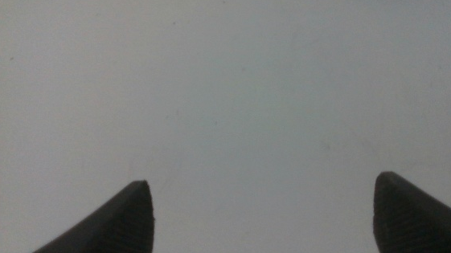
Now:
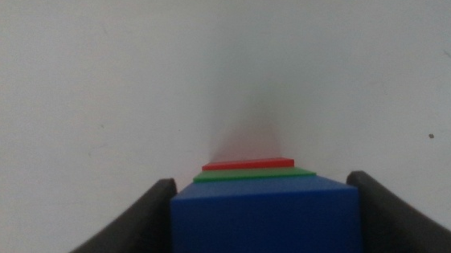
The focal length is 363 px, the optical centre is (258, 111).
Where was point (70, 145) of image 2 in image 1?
[413, 77]
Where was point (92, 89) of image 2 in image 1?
[430, 41]
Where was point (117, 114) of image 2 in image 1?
[447, 60]
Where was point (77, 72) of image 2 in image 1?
[419, 29]
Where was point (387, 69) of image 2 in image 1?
out of view
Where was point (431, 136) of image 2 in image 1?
out of view
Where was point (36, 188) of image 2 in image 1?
[388, 102]
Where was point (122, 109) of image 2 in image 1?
[450, 58]
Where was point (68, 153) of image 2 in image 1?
[412, 82]
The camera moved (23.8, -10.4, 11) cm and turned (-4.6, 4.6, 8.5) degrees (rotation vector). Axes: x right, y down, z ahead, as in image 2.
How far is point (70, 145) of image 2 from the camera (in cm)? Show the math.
Match in image 1: (413, 77)
Lens distortion: small
Corrected for the turn = (413, 77) rotated by (4.6, -4.6, -8.5) degrees = (373, 29)
Shift in x = 373 - 70 = 303 px
Pixels from centre = 373 - 258 = 115 px
Depth = (focal length * move right - pixels from centre * move ahead) / shift = (363 * 23.8 - 115 * 11) / 303 = (8639.4 - 1265) / 303 = 7374.4 / 303 = 24.3 cm
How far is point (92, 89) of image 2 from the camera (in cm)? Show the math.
Match in image 1: (430, 41)
Lens distortion: small
Corrected for the turn = (430, 41) rotated by (4.6, -4.6, -8.5) degrees = (385, -9)
Shift in x = 385 - 92 = 293 px
Pixels from centre = 385 - 258 = 127 px
Depth = (focal length * move right - pixels from centre * move ahead) / shift = (363 * 23.8 - 127 * 11) / 293 = (8639.4 - 1397) / 293 = 7242.4 / 293 = 24.7 cm
